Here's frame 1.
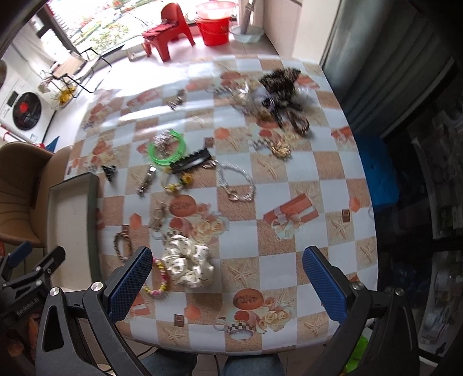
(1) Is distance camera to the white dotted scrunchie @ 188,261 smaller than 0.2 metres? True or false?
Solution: False.
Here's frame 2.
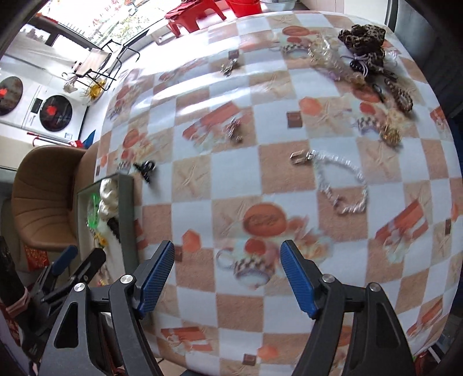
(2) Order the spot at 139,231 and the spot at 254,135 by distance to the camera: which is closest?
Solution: spot at 254,135
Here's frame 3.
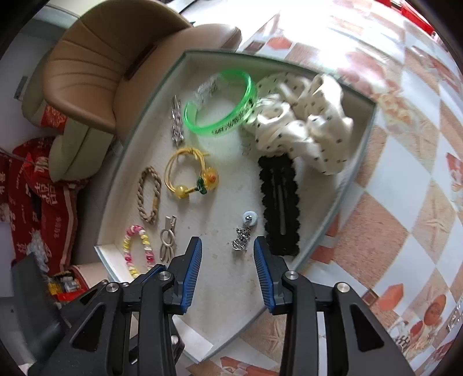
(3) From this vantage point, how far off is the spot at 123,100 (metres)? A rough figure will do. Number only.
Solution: 0.47
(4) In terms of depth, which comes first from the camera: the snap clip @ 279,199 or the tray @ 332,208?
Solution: tray
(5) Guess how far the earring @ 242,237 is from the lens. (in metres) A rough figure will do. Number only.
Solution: 0.15
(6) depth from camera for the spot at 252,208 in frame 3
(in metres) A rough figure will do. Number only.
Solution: 0.15
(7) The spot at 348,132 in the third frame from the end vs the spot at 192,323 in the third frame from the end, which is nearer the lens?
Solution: spot at 192,323 in the third frame from the end
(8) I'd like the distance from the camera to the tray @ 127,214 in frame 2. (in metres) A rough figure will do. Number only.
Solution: 0.27
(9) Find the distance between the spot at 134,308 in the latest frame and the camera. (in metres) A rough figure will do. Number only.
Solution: 0.06
